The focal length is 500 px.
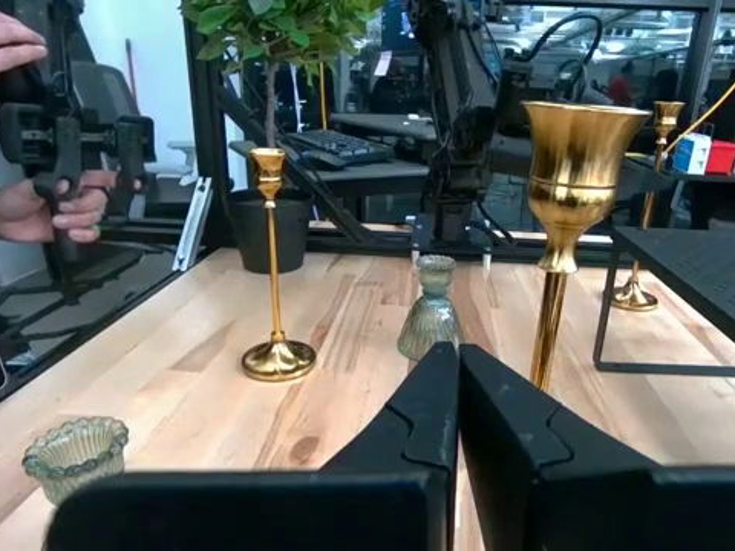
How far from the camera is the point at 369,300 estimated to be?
61.3 centimetres

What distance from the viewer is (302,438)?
375 millimetres

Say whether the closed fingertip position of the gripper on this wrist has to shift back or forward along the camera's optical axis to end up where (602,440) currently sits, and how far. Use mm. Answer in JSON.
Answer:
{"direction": "back", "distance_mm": 47}

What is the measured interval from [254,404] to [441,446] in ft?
1.240

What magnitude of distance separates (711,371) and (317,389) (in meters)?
0.377

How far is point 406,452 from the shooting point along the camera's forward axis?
0.060 metres

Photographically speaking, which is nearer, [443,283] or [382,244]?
[443,283]

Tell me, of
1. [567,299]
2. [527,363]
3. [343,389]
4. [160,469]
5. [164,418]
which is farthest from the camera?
[567,299]

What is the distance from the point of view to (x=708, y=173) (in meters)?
2.074

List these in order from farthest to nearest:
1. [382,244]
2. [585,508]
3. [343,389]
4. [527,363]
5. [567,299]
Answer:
[382,244] → [567,299] → [527,363] → [343,389] → [585,508]

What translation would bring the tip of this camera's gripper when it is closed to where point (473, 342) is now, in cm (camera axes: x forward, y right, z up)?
(40.5, 9.1, -5.1)

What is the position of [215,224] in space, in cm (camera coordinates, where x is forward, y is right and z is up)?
(78.6, -23.1, 7.9)

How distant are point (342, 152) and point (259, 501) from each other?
47.81 inches

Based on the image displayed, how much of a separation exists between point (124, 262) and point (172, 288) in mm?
129

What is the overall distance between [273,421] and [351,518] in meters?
0.380

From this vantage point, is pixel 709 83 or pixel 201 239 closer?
pixel 201 239

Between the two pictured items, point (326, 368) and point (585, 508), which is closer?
point (585, 508)

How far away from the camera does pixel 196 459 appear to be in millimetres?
356

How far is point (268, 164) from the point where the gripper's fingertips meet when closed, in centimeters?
33.4

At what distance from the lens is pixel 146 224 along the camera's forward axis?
87.3cm

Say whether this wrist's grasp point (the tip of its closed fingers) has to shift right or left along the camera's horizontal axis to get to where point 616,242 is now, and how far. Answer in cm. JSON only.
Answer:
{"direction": "right", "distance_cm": 19.7}

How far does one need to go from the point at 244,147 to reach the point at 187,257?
0.180 m

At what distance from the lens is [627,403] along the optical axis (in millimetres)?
406

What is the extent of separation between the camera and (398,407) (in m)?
0.073

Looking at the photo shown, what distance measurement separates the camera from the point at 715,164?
207.1 cm

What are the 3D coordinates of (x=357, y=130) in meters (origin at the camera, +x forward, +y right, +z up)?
(1.476, -0.026, 0.427)

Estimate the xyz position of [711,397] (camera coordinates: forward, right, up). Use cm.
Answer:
(41.0, 30.6, -10.9)
